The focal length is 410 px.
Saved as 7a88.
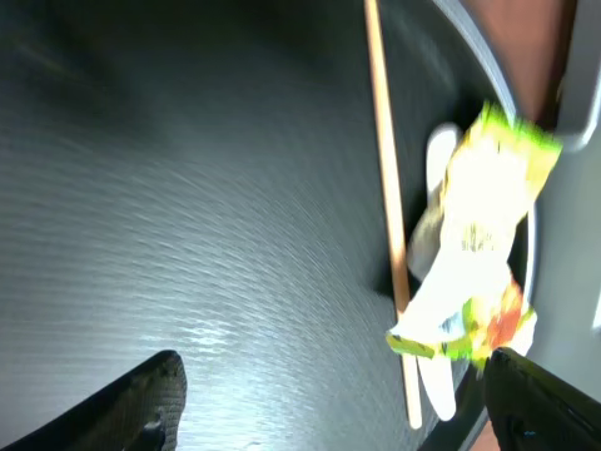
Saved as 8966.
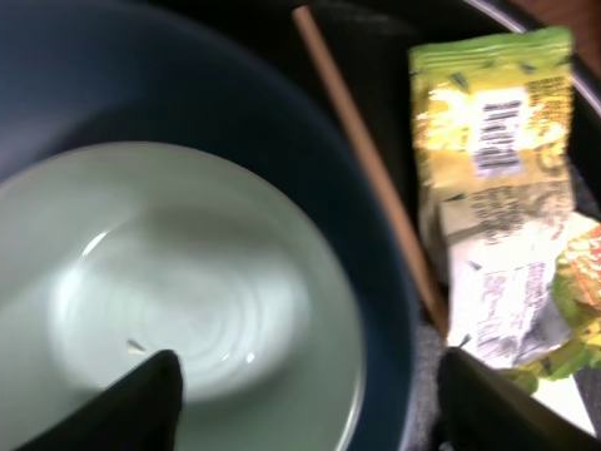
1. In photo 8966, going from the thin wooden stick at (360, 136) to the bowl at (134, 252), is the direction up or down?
Down
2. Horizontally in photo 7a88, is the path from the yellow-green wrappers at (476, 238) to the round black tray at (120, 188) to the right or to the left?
Left
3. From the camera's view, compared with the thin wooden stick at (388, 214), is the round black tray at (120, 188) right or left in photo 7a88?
Left
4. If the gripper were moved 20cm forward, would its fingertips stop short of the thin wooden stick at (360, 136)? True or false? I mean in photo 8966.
False
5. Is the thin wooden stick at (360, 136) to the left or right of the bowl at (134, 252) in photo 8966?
Right
